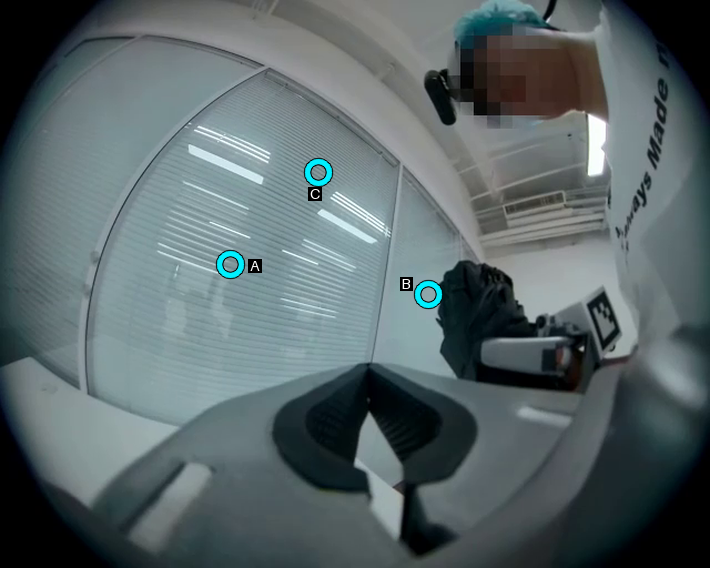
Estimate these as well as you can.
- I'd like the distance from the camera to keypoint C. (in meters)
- 0.832 m
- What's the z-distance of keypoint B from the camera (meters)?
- 1.425 m
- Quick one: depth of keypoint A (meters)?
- 0.565 m
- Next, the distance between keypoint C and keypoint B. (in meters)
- 1.268 m
